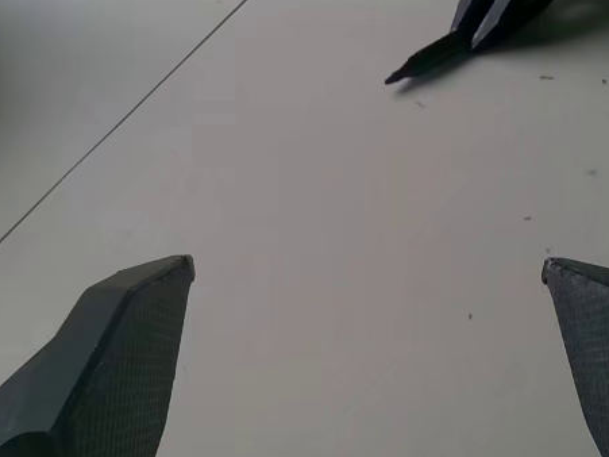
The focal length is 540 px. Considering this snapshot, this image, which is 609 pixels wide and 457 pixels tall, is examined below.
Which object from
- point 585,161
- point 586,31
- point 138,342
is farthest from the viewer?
point 586,31

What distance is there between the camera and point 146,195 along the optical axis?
0.758ft

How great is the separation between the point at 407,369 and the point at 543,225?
0.08 metres

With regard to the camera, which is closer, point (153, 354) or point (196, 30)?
point (153, 354)

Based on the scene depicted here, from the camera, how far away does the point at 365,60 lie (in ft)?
0.88

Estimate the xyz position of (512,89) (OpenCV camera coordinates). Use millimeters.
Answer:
(97, -65, 246)

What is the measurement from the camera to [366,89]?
0.26 meters

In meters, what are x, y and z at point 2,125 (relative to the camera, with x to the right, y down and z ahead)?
(-0.148, -0.051, 0.264)

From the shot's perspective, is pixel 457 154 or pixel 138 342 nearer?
pixel 138 342

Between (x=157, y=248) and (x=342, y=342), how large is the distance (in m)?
0.08

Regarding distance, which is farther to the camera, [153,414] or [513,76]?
[513,76]

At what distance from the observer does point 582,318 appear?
88 millimetres

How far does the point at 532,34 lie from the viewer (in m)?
0.27

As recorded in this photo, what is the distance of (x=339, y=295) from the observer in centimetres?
19.3

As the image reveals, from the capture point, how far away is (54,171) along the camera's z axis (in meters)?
0.24

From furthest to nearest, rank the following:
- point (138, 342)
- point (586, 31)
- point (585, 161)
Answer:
point (586, 31) > point (585, 161) > point (138, 342)

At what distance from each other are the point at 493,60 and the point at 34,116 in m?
0.23

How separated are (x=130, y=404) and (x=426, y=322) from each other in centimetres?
13.0

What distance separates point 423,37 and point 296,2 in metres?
0.08

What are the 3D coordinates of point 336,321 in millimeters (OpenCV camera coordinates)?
(11, 33, 187)

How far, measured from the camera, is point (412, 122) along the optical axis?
0.787ft

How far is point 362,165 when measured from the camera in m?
0.23

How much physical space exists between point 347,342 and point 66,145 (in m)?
0.17
